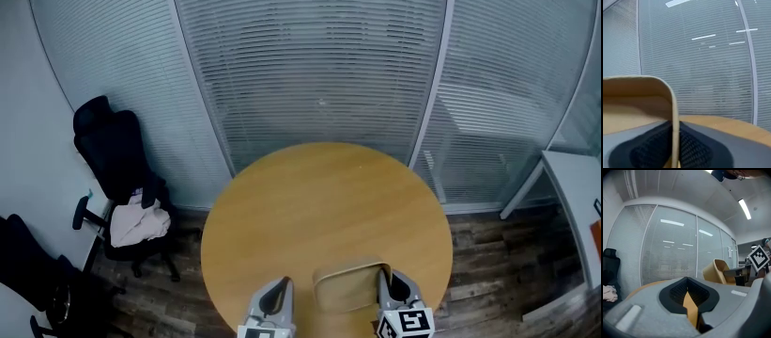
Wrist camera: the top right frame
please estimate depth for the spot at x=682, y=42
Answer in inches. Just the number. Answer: 35.5
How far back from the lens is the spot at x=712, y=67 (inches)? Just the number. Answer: 34.1
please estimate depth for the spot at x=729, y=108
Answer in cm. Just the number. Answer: 86.9
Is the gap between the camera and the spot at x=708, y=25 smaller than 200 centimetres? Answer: yes
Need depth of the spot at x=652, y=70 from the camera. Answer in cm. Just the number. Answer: 103.1
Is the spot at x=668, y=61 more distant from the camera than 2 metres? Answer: no
